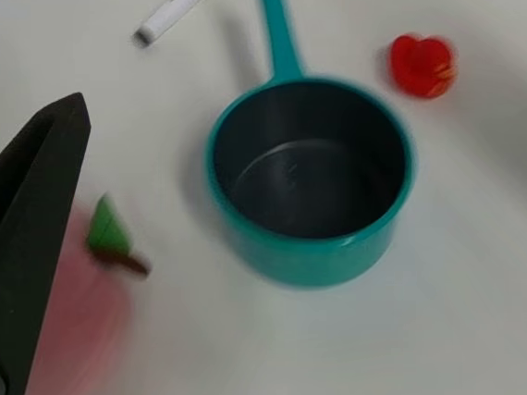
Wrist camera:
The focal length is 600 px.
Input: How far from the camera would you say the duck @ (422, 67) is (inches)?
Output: around 15.6 inches
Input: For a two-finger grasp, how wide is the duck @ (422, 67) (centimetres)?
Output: around 4.7 centimetres
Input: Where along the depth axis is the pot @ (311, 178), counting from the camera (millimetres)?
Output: around 376 millimetres
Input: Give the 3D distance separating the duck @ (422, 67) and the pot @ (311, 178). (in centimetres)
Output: around 10.7 centimetres
